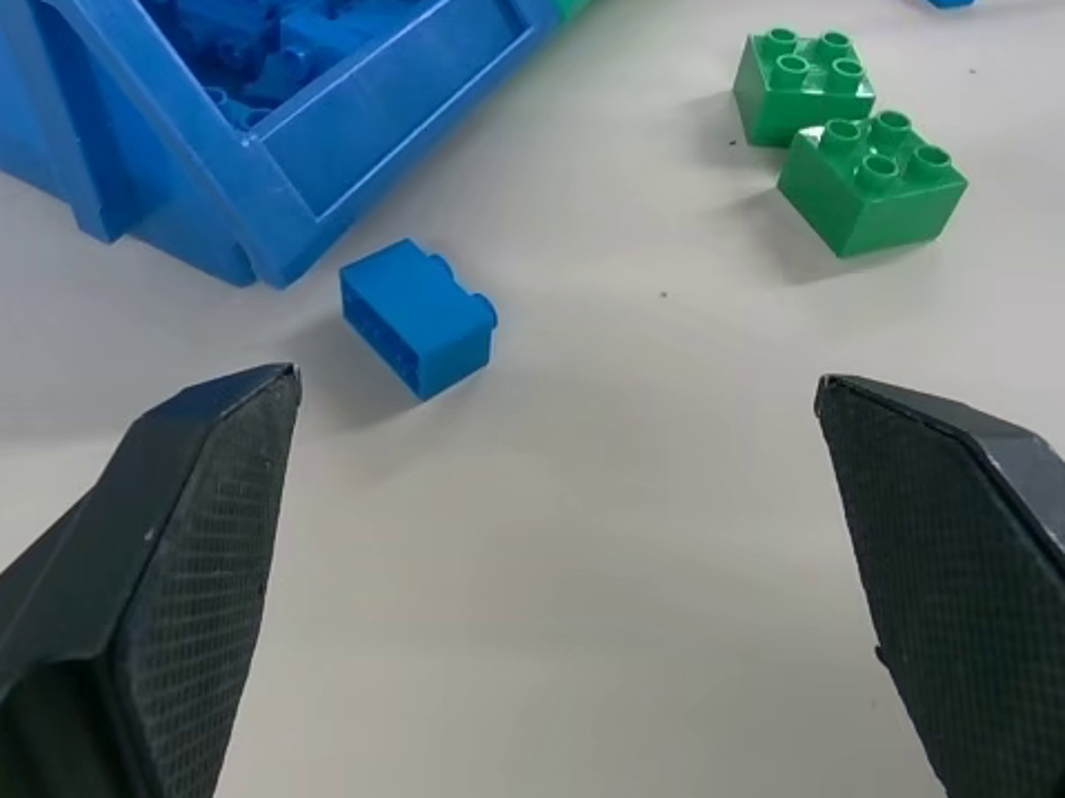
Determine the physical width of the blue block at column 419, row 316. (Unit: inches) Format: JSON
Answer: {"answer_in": 1.0}
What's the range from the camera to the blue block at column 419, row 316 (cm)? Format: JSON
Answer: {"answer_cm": 18.4}
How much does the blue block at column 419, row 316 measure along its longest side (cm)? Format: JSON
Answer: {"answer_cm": 3.6}
